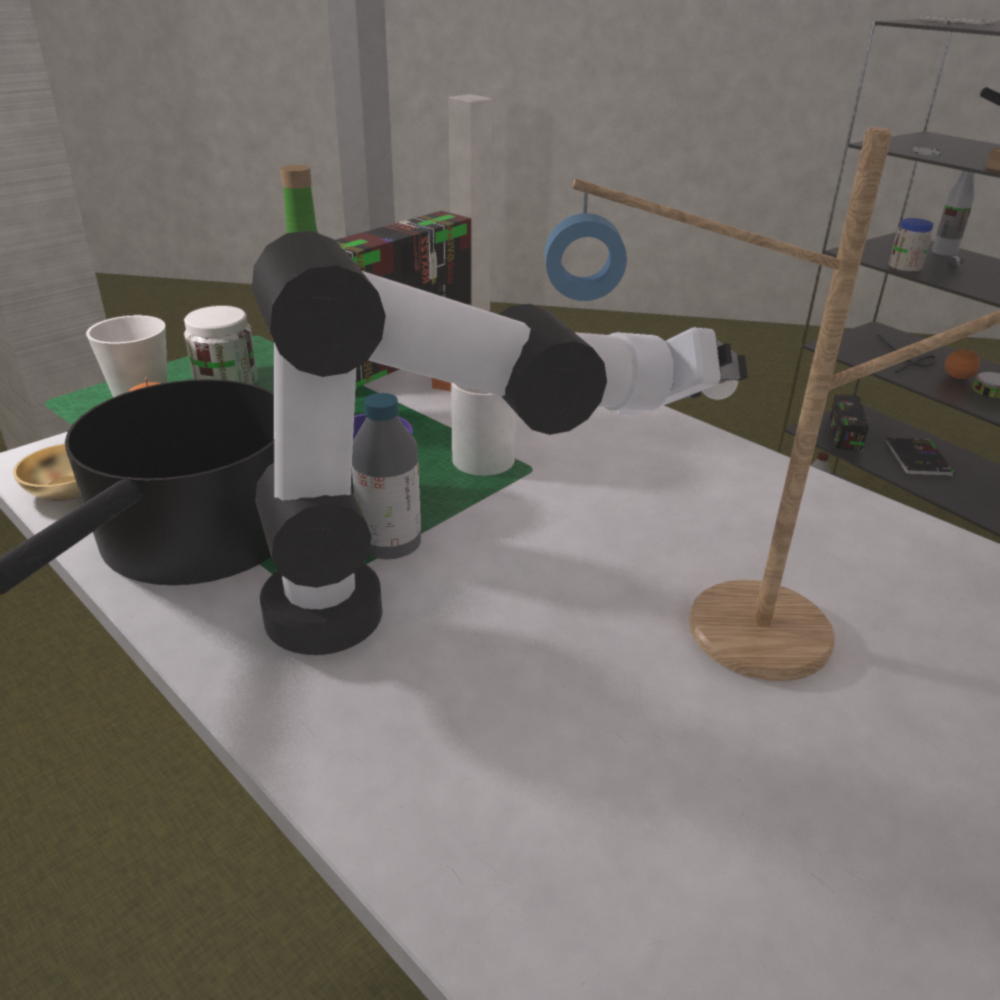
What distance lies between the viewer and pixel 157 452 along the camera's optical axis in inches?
35.79

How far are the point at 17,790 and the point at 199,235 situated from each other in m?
3.02

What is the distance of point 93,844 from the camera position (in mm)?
1575

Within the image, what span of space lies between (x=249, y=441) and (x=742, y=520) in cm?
52.7

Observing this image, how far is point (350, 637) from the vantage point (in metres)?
0.71

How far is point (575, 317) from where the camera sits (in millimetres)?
3834

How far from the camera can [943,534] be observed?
2.891ft

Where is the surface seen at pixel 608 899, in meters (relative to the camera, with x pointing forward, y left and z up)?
(0.538, -0.068, -0.249)

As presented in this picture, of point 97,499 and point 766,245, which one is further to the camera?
point 97,499

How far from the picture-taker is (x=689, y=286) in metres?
3.80

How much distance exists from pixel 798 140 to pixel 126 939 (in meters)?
3.44

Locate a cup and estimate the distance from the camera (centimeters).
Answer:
(131, 355), 103.0 centimeters

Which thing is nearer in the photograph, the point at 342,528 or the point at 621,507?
the point at 342,528

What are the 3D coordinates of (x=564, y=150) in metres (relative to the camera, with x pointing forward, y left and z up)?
(3.580, -0.268, 1.451)

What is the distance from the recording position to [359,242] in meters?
1.09

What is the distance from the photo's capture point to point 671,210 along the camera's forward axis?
54.9 cm

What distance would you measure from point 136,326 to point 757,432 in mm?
2296

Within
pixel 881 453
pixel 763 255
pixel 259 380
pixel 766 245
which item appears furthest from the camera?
pixel 763 255
